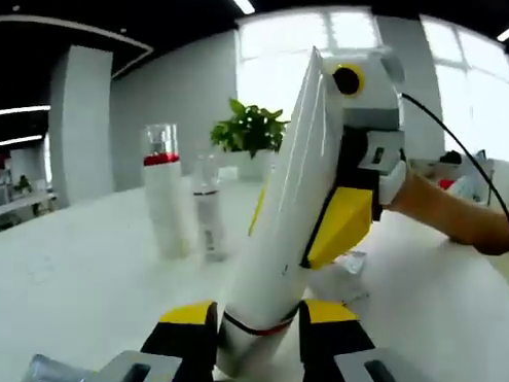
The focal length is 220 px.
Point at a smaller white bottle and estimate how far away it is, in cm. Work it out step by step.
Pixel: (206, 169)
Endpoints: (195, 209), (220, 206)
Apparent span = √((220 − 195)² + (209 − 206)²) = 25 px
Real span ≈ 2.8 cm
Depth = focal length × real span ÷ apparent span = 220 × 2.8 ÷ 25 = 24.6 cm
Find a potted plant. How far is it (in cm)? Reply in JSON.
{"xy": [254, 132], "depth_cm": 90.4}
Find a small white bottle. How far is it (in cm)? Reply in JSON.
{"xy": [162, 171], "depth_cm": 24.0}
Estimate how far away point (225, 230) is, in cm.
35.8
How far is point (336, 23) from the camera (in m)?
1.76
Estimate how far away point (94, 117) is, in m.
1.99
